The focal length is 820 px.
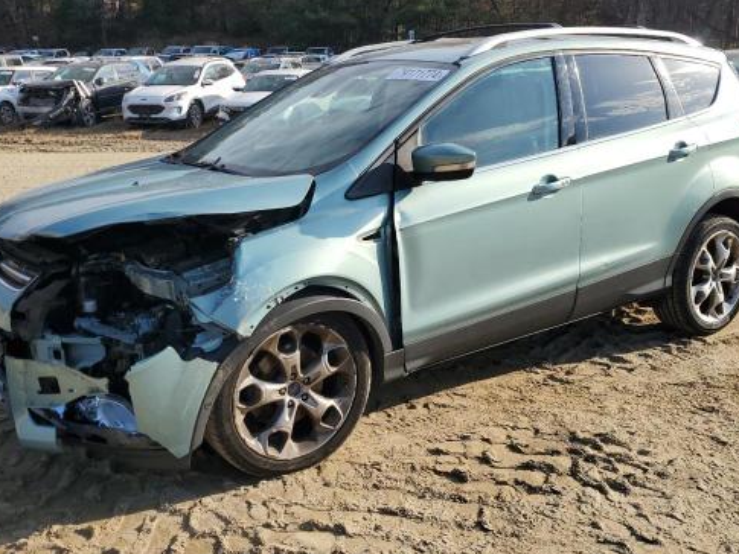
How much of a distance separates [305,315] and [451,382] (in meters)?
1.41

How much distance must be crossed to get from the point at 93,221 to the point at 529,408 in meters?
2.29

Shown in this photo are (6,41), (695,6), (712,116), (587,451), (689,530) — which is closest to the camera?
(689,530)

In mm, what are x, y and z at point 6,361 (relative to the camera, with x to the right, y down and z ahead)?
(-1462, 341, 3304)

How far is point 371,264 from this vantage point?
3.54 meters

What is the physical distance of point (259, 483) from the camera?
3475 mm

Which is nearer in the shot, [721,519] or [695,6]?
[721,519]

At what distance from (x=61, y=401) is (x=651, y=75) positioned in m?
3.62

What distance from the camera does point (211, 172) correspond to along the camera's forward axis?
4.02 meters

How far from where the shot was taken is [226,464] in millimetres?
3454

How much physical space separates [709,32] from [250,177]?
49.6m

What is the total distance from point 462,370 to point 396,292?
1.16 meters

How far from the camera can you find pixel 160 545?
3083 mm

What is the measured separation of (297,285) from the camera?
330 cm

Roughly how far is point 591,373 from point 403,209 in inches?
66.2

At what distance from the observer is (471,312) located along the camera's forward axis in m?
3.91

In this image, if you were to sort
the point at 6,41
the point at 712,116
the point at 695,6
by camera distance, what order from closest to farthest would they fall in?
the point at 712,116 < the point at 695,6 < the point at 6,41

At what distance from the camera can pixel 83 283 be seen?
11.2 ft

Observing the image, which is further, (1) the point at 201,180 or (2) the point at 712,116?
(2) the point at 712,116

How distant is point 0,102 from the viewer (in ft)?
65.7

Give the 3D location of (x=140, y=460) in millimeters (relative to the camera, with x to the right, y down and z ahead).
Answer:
(-888, 713, 3191)

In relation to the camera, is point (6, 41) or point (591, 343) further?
point (6, 41)

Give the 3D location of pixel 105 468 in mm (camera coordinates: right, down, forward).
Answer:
(-1156, 838, 3603)
